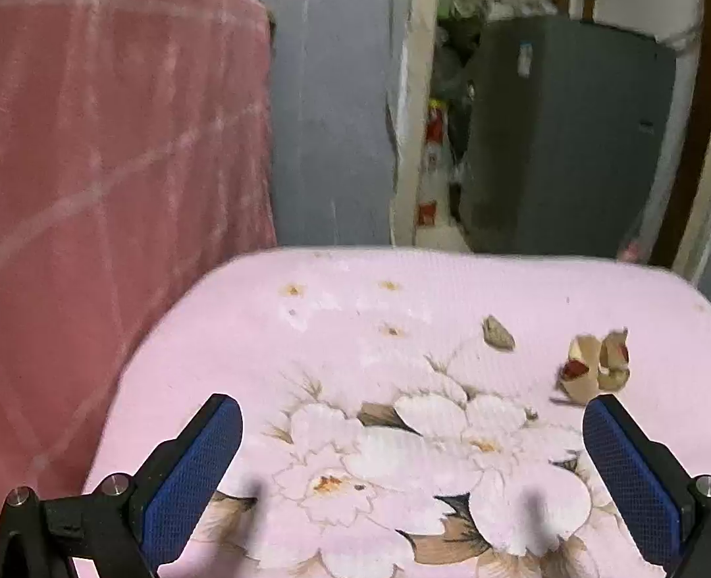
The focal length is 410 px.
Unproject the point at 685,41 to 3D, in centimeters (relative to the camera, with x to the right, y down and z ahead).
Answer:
(96.3, -76.0, 73.2)

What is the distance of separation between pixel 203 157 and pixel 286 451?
0.926 feet

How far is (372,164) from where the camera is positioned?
2.127 feet

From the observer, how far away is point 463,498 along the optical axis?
0.14m

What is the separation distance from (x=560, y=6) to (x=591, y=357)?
1.96 m

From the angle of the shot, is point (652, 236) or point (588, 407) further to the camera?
point (652, 236)

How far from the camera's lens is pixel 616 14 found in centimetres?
107.8

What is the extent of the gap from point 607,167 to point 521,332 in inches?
40.53

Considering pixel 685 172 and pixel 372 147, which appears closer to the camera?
pixel 372 147

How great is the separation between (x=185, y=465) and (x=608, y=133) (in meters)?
1.23

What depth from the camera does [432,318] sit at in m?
0.26

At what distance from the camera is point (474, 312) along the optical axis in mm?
268

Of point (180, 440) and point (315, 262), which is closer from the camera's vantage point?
point (180, 440)

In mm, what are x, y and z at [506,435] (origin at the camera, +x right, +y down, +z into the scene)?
(70, 70, 173)

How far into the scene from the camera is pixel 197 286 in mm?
292

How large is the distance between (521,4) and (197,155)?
1900mm

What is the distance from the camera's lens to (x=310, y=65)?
1.828ft

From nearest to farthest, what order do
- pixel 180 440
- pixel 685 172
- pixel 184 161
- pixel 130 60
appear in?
pixel 180 440, pixel 130 60, pixel 184 161, pixel 685 172

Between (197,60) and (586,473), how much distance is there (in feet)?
1.27

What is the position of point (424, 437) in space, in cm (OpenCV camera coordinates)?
(3.0, 6.8, 17.3)

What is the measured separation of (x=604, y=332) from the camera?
24.4 cm

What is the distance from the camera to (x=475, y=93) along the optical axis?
4.294 ft

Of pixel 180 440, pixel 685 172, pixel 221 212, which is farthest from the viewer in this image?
pixel 685 172
